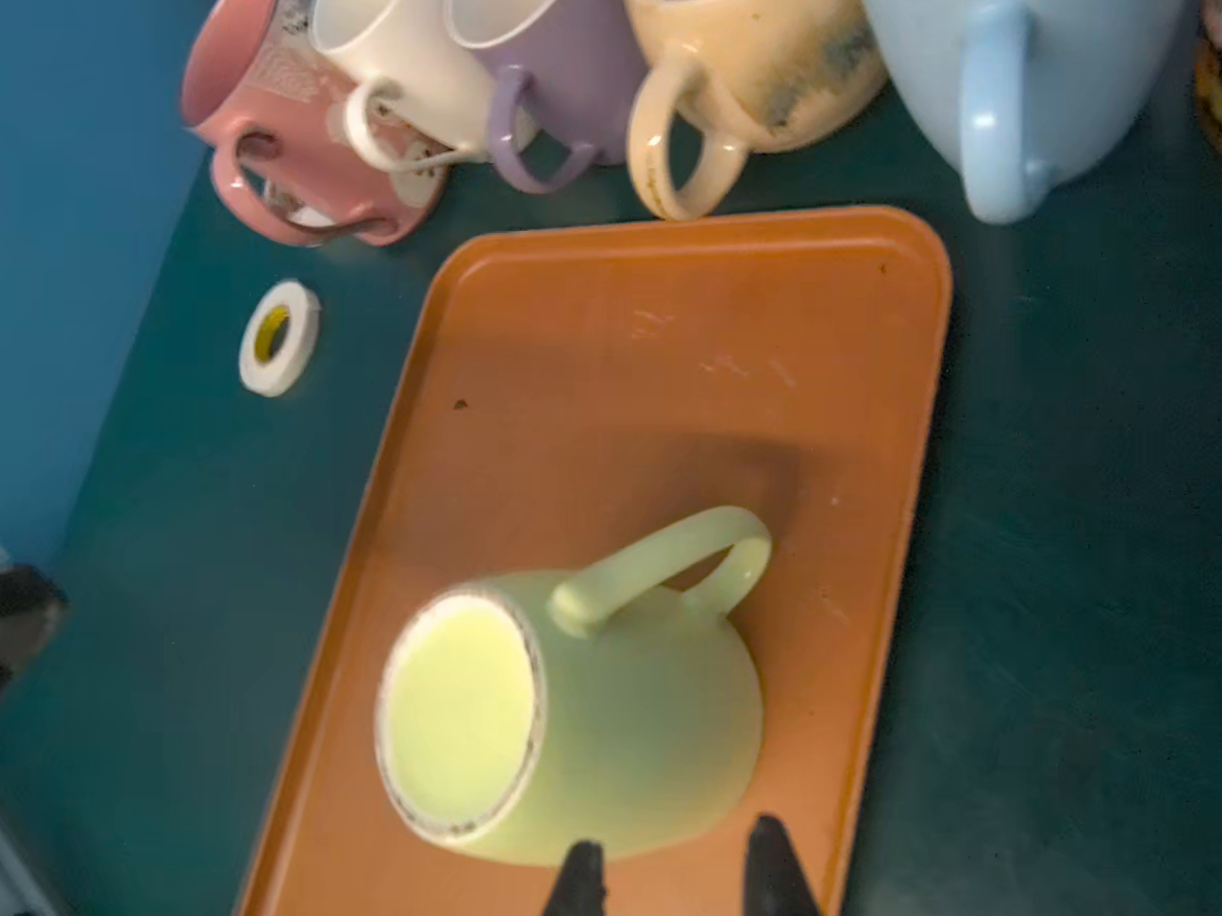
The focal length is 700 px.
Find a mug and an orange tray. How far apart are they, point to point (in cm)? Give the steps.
Mug: at (572, 703), depth ≈ 17.6 cm
Orange tray: at (642, 373), depth ≈ 30.9 cm
Offset in the image plane ≈ 9.8 cm
Depth offset = 30.9 - 17.6 = 13.3 cm
Total distance = √(offset in the image plane² + depth offset²) = √(9.8² + 13.3²) = 16.5 cm
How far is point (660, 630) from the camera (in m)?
0.205
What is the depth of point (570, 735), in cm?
17.5
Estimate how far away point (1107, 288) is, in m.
0.219
